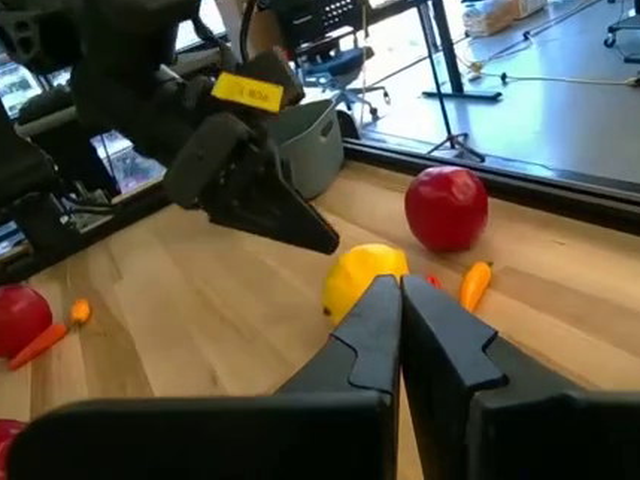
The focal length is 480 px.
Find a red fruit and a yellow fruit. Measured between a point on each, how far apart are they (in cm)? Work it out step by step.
Red fruit: at (445, 201), depth: about 36.5 cm
Yellow fruit: at (372, 261), depth: about 32.8 cm
Offset in the image plane: about 7.0 cm
Depth offset = 36.5 - 32.8 = 3.7 cm
Distance = sqrt(offset in the image plane^2 + depth offset^2) = sqrt(7.0^2 + 3.7^2) = 7.9 cm
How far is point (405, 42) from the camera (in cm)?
399.5
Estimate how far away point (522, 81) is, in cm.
348.3
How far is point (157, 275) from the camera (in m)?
0.518
